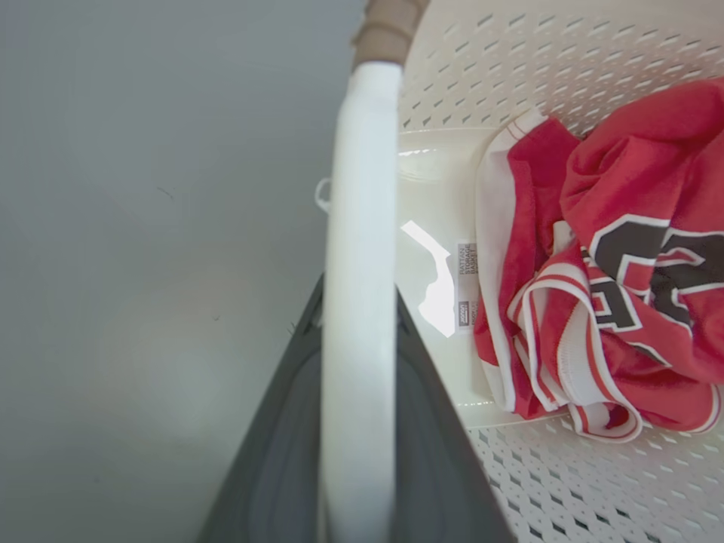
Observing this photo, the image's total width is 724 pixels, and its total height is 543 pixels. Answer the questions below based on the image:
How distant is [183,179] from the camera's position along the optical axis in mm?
229

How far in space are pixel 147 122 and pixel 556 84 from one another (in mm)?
237

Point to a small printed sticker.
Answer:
(467,283)

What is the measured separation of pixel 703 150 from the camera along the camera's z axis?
13.9 centimetres

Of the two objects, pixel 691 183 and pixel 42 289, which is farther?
pixel 42 289

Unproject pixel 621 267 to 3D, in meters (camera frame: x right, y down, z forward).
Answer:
(0.110, -0.002, 0.161)

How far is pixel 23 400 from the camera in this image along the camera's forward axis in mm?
216

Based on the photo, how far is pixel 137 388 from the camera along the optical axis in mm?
230

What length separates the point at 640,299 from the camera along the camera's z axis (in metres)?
0.163

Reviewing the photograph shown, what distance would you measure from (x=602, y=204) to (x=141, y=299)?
0.837 feet

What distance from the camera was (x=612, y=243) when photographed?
160 millimetres

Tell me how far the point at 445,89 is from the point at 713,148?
10.8 cm

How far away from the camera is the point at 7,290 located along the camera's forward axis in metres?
0.212

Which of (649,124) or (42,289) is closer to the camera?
(649,124)

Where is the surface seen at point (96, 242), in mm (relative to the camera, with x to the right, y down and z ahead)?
(-167, -18, 221)

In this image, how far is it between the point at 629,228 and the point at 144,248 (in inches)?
10.16

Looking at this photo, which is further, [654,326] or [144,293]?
[144,293]

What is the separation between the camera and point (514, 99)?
189mm
